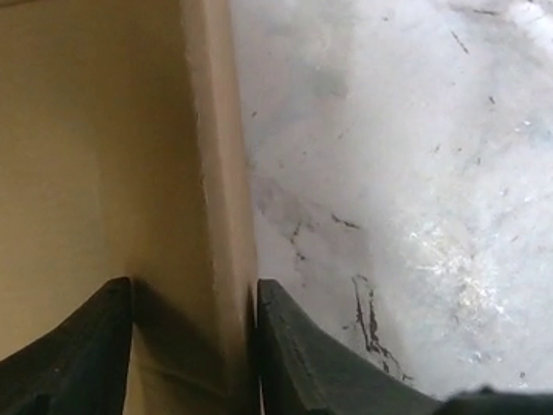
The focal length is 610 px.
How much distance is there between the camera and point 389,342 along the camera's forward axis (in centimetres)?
17.0

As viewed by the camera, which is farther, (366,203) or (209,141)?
(366,203)

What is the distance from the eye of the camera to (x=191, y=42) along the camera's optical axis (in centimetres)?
12.6

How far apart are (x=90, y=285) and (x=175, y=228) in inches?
2.21

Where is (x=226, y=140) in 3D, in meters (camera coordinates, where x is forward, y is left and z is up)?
(0.138, 0.011, 0.015)

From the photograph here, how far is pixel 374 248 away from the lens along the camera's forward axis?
0.562 feet

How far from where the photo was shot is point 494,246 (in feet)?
0.550

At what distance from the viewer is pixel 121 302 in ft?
0.409

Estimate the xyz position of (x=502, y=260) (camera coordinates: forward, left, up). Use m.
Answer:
(0.167, -0.060, -0.014)

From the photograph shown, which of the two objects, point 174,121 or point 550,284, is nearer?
point 174,121

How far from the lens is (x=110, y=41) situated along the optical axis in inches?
6.28

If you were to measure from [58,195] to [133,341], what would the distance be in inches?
2.01

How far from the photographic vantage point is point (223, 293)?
0.126 metres

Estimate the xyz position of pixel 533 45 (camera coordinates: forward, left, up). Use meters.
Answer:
(0.168, -0.068, 0.043)

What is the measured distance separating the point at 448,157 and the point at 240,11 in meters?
0.072

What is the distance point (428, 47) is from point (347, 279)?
0.221 feet

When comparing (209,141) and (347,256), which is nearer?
(209,141)

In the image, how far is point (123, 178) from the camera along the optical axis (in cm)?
16.3

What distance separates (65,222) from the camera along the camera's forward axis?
7.12 inches

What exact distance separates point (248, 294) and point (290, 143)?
54mm

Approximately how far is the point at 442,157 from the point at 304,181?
0.038m
